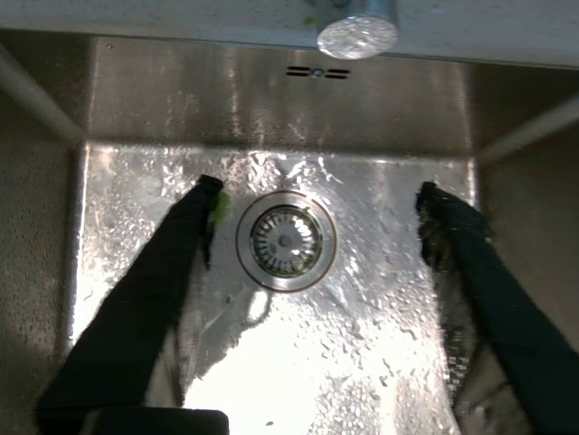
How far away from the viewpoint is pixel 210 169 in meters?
0.49

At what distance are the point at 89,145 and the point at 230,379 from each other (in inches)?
11.80

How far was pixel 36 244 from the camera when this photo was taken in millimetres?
390

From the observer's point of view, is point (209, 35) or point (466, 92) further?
point (466, 92)

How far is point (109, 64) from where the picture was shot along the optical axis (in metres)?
0.32

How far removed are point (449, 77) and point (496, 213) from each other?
0.21m

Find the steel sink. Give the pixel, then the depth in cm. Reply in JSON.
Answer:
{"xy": [15, 186], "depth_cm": 35.2}

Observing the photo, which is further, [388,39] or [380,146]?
[380,146]

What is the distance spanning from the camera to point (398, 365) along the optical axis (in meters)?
0.48

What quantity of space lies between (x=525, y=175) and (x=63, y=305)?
501 millimetres

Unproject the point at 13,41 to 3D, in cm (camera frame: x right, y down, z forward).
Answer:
(-19.2, -12.2, 29.5)

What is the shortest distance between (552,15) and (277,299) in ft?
1.15

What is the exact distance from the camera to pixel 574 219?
395 millimetres

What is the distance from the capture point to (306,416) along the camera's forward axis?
467 millimetres

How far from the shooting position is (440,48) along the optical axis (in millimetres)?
313

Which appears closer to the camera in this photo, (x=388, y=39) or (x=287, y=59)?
(x=388, y=39)

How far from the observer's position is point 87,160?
1.542 ft

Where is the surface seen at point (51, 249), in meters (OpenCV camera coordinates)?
(-0.237, 0.032, 0.420)
